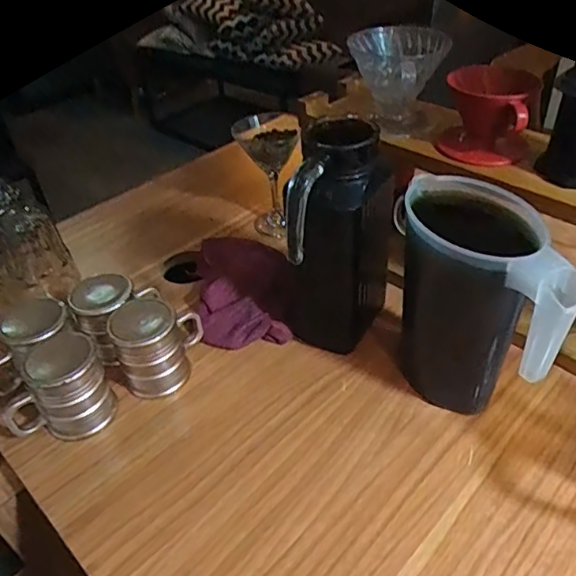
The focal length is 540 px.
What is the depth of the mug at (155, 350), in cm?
60.2
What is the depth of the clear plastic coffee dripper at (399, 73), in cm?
63.2
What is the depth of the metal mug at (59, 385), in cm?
55.8
